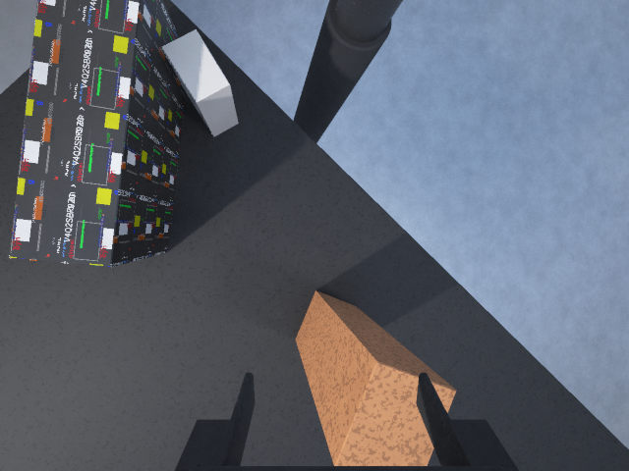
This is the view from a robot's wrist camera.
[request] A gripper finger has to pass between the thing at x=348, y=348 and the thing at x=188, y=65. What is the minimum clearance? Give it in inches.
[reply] Approx. 9.6 inches.
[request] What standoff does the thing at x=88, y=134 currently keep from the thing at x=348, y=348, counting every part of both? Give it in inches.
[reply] Approx. 7.8 inches.
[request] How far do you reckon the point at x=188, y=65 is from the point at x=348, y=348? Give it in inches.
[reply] Approx. 11.5 inches.
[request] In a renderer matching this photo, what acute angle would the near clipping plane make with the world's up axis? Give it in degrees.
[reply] Approx. 80 degrees.
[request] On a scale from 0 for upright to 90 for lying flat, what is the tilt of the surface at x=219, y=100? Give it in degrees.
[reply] Approx. 0 degrees.
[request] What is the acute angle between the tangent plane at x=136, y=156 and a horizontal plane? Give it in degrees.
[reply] Approx. 90 degrees.
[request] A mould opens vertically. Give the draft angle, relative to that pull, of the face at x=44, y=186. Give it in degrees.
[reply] Approx. 90 degrees.
